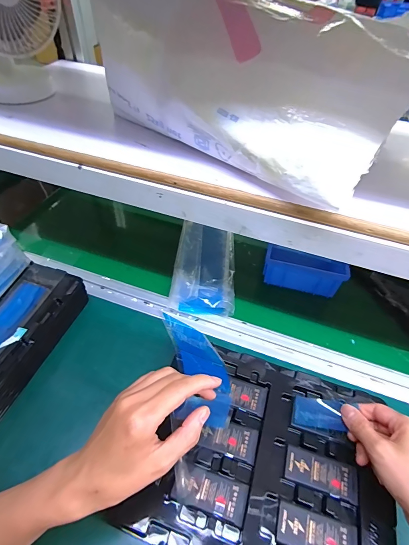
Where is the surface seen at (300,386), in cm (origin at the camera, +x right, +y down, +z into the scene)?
(12.4, 14.8, 40.5)

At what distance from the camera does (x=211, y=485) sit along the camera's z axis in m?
0.330

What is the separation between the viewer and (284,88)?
0.950 feet

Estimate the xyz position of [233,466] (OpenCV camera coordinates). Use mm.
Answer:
(32, 214, 343)

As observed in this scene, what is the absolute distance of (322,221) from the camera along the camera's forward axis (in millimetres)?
324

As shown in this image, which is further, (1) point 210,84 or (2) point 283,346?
(2) point 283,346

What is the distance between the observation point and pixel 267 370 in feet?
1.370

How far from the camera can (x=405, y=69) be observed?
0.899 ft

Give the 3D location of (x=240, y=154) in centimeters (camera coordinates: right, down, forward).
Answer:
(3.7, -12.2, 32.0)

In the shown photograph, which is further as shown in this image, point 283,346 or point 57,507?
point 283,346

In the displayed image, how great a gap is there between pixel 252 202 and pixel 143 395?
8.63 inches

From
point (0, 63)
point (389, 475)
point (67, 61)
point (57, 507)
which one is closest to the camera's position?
point (57, 507)

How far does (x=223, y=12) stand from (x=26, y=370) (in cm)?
46.2

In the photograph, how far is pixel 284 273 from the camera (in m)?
0.515

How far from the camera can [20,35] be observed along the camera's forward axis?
41.5 centimetres

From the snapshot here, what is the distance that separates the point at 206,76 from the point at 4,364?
1.288 feet

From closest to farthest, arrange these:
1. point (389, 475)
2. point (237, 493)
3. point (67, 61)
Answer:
1. point (389, 475)
2. point (237, 493)
3. point (67, 61)

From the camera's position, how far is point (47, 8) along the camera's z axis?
0.431m

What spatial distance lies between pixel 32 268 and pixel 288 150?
1.326 feet

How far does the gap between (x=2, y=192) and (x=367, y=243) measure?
2.186 feet

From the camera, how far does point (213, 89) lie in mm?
310

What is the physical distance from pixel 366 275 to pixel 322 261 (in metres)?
0.078

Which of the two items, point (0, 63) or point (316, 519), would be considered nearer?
point (316, 519)
